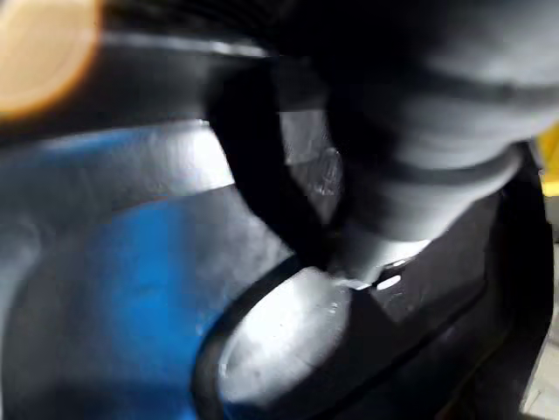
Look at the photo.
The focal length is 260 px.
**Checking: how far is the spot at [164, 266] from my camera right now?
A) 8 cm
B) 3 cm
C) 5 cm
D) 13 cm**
A) 8 cm

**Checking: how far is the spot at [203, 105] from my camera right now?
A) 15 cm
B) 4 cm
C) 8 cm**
C) 8 cm

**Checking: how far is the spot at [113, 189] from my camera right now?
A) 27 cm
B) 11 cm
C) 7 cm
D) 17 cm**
C) 7 cm

